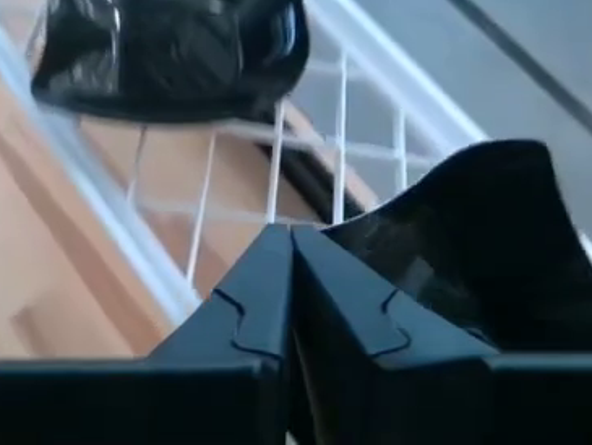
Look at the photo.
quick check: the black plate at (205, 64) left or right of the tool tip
left

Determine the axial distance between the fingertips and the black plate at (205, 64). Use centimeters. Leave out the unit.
7.8

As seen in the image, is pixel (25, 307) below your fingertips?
yes

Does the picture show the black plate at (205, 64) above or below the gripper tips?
above

